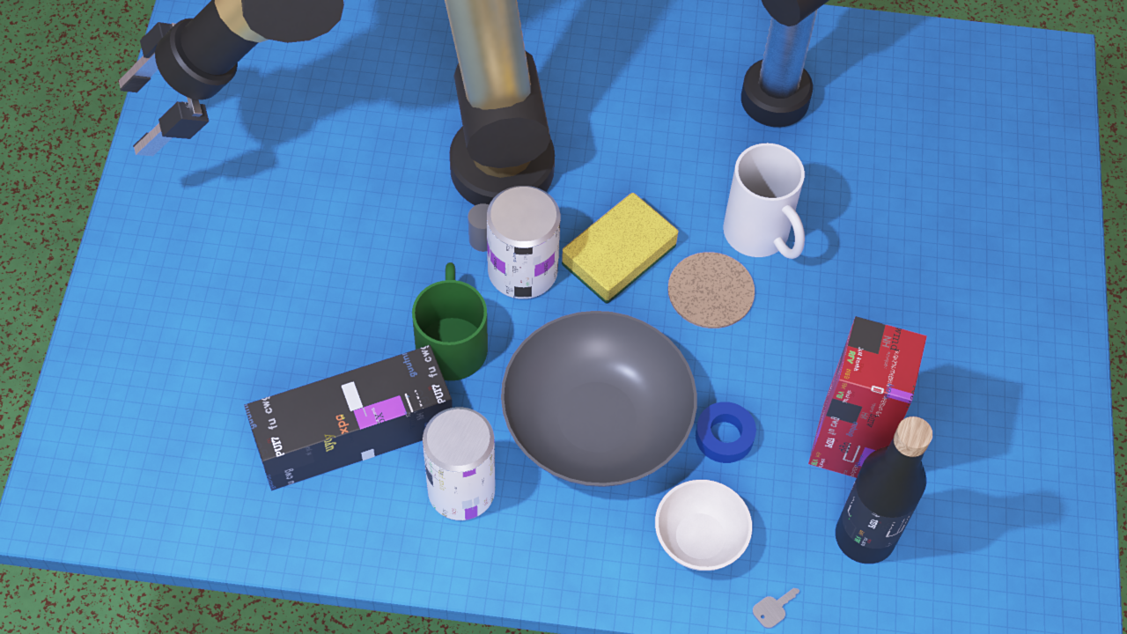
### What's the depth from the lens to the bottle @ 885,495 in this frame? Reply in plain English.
The distance from the camera to the bottle @ 885,495 is 5.0 ft.

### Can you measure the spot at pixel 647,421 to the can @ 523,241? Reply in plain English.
The direct distance between the spot at pixel 647,421 and the can @ 523,241 works out to 0.7 ft.

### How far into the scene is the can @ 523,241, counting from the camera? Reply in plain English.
Seen from the camera, the can @ 523,241 lies at a depth of 5.5 ft.

